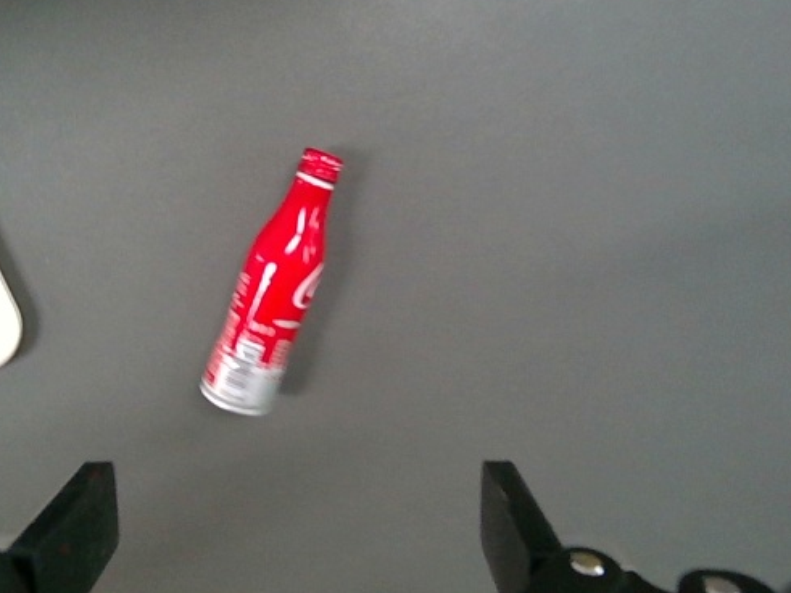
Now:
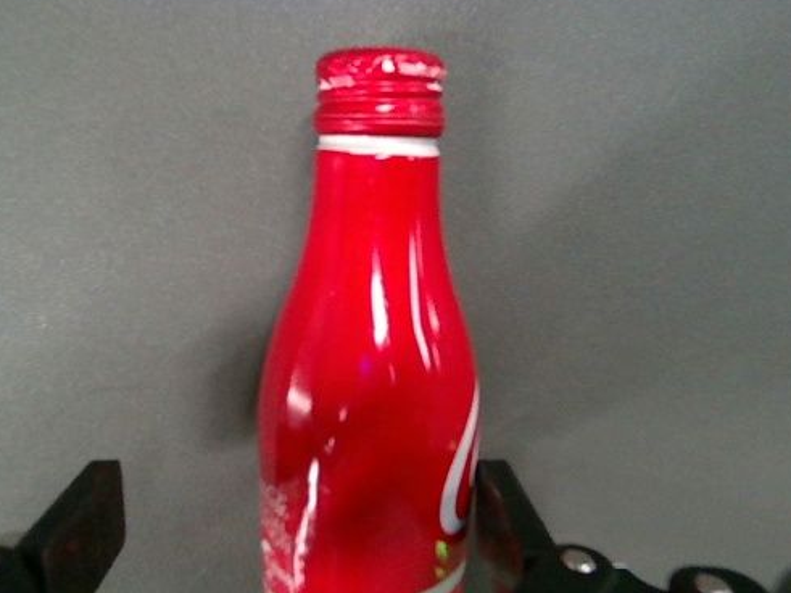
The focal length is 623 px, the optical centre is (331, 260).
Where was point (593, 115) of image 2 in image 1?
[391, 200]
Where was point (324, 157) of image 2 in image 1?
[296, 178]
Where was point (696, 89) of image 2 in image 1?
[429, 203]
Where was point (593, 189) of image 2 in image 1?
[384, 226]
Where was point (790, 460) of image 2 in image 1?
[428, 351]
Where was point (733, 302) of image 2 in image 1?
[423, 283]
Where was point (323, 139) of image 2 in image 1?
[297, 173]
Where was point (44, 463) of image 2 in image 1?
[156, 259]
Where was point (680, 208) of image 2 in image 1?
[412, 243]
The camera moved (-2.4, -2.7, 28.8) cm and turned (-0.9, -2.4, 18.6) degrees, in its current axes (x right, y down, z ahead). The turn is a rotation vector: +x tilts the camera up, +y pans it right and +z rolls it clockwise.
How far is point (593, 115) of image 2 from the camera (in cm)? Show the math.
In image 1: (391, 200)
Lens distortion: small
Without the rotation = (391, 200) rotated by (0.9, 2.4, -18.6) degrees = (393, 170)
Shift in x = 393 - 593 = -200 px
Pixels from centre = 393 - 331 = 62 px
Depth = (focal length × move right - pixels from centre × move ahead) / shift = (623 × (-2.4) - 62 × 28.8) / (-200) = (-1495.2 - 1785.6) / (-200) = -3280.8 / (-200) = 16.4 cm
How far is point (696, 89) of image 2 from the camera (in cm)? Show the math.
In image 1: (429, 203)
Lens distortion: small
Without the rotation = (429, 203) rotated by (0.9, 2.4, -18.6) degrees = (431, 160)
Shift in x = 431 - 696 = -265 px
Pixels from centre = 431 - 331 = 100 px
Depth = (focal length × move right - pixels from centre × move ahead) / shift = (623 × (-2.4) - 100 × 28.8) / (-265) = (-1495.2 - 2880) / (-265) = -4375.2 / (-265) = 16.5 cm
